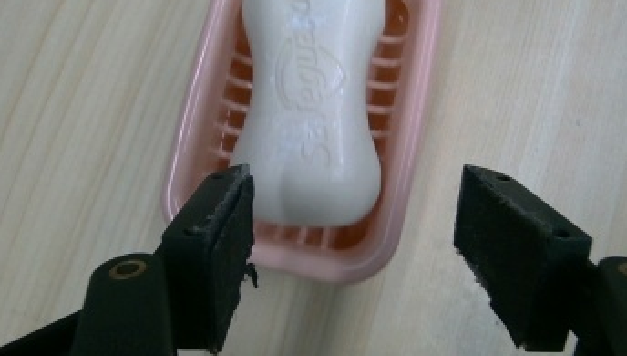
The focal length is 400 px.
What depth does the camera see the soap at pixel <312, 99> at?

about 12.2 centimetres

Okay, the point at <498, 258> versus the point at <434, 86>: which one's closer to the camera?

the point at <498, 258>

Please identify which of the point at <560, 179> and the point at <310, 64> is nearest the camera.

the point at <310, 64>

What's the camera's distance to the point at <70, 141>?

about 17.9 centimetres

Say how far the soap at pixel <312, 99> is from the point at <146, 240>.

about 10.0 centimetres

The point at <310, 64> from the point at <70, 141>, distance?

about 12.3 centimetres

Distance from the point at <434, 86> to the point at <560, 179>?

about 6.5 centimetres

Range to the point at <146, 240>?

about 17.1 centimetres

